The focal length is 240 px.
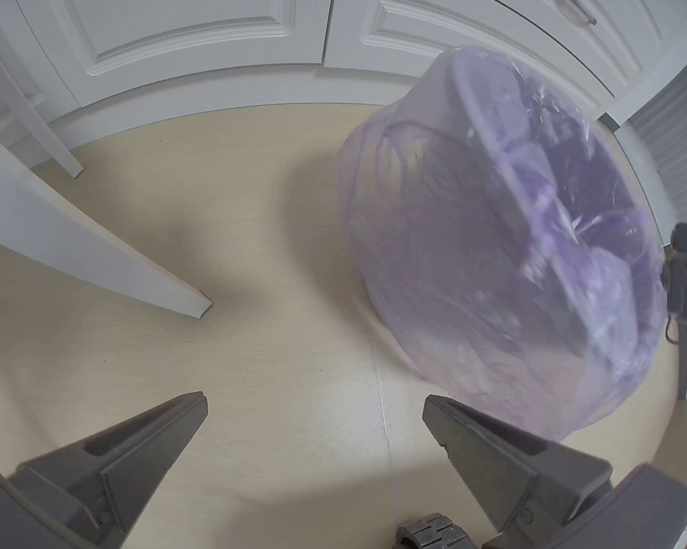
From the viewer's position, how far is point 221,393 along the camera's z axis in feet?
0.781

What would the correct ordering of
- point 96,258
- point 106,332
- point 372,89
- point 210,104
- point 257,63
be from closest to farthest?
1. point 96,258
2. point 106,332
3. point 257,63
4. point 210,104
5. point 372,89

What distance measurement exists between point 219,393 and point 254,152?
13.55 inches

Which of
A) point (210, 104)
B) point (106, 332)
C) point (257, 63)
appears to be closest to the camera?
point (106, 332)

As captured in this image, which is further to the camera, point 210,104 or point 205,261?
point 210,104

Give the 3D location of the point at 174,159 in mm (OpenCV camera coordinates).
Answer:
(-259, -185, 300)

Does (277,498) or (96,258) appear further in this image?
(277,498)

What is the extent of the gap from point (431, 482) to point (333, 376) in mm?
218

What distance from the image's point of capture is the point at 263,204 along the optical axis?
31.2cm

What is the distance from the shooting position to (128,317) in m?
0.229

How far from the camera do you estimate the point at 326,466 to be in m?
0.242

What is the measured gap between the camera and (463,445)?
64 millimetres

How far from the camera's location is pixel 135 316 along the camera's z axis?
23.2 cm

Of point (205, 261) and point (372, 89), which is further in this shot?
point (372, 89)

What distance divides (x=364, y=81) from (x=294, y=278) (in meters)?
0.362

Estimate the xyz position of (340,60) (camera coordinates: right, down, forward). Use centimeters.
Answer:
(0.4, -33.4, 30.1)

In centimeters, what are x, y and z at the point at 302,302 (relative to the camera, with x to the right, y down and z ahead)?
(-5.0, 3.4, 29.0)

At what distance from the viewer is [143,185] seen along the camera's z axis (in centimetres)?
27.8

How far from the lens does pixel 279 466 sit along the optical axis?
0.753 feet

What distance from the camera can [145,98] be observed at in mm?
251

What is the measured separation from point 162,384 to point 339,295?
9.75 inches

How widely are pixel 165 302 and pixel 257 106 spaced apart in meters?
0.378

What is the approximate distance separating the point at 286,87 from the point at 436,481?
2.137ft
